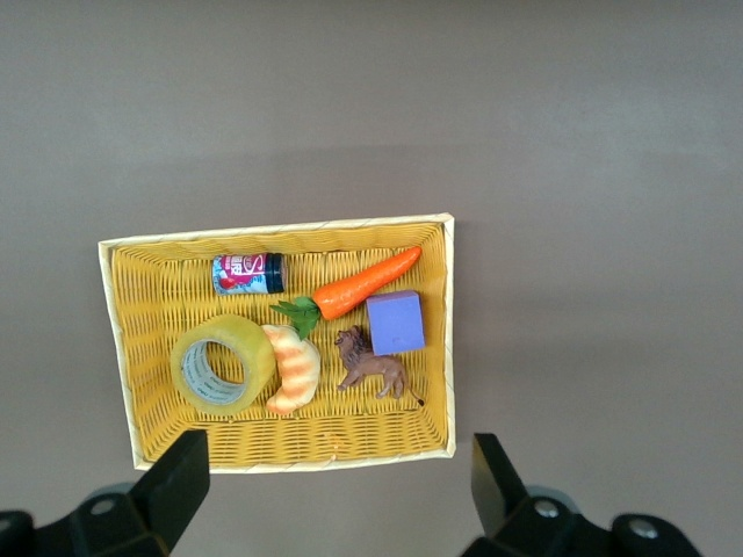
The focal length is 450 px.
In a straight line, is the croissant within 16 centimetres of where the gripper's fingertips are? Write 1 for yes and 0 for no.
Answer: 0
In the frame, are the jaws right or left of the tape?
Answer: Right.
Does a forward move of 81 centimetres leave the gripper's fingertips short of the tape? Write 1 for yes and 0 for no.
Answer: 0
